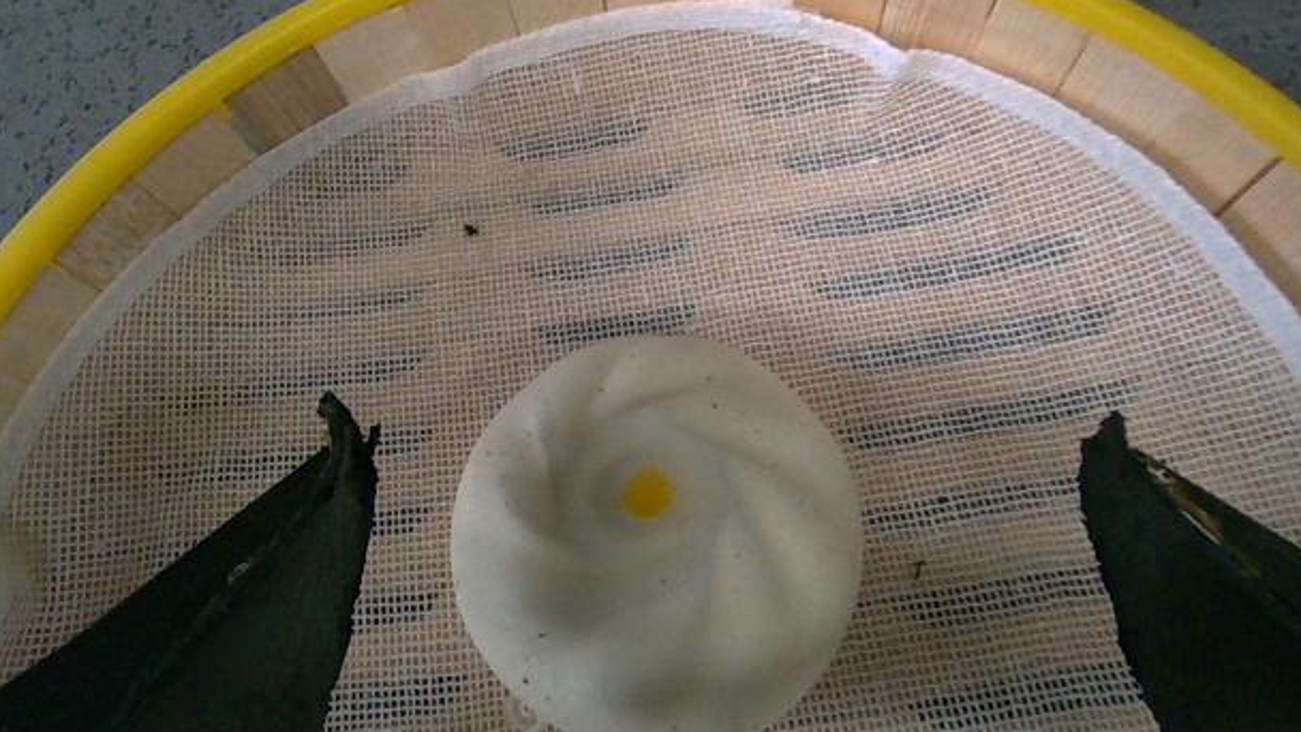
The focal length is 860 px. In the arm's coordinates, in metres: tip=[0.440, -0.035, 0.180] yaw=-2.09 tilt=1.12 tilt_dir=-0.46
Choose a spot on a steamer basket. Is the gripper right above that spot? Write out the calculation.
Steamer basket: pixel (1233, 142)
Going straight down, the gripper lands at: (717, 488)
Offset right in the picture ≈ 0.078 m
Offset up in the picture ≈ 0.049 m
Picture right, in the arm's axes = (cos(yaw), sin(yaw)) = (cos(-2.09), sin(-2.09)) = (-0.496, -0.868)
Picture up, in the arm's axes = (-sin(yaw), cos(yaw)) = (0.868, -0.496)
Move = offset right × picture right + offset up × picture up = 0.078 × (-0.496, -0.868) + 0.049 × (0.868, -0.496) = (0.004, -0.092) m
Target = tip + move = (0.440, -0.035) + (0.004, -0.092) = (0.444, -0.127) m
Length of the move = √(0.004² + (-0.092)²) = 0.092 m
Lined up (within 0.02 m)? 0.092 ≥ 0.02, so no
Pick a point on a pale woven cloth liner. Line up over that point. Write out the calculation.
Pale woven cloth liner: pixel (972, 277)
Going straight down, the gripper lands at: (717, 488)
Offset right in the picture ≈ 0.046 m
Offset up in the picture ≈ 0.046 m
Picture right, in the arm's axes = (cos(yaw), sin(yaw)) = (cos(-2.09), sin(-2.09)) = (-0.496, -0.868)
Picture up, in the arm's axes = (-sin(yaw), cos(yaw)) = (0.868, -0.496)
Move = offset right × picture right + offset up × picture up = 0.046 × (-0.496, -0.868) + 0.046 × (0.868, -0.496) = (0.017, -0.063) m
Target = tip + move = (0.440, -0.035) + (0.017, -0.063) = (0.457, -0.098) m
Length of the move = √(0.017² + (-0.063)²) = 0.065 m
Lined up already (within 0.02 m)? 0.065 ≥ 0.02, so no
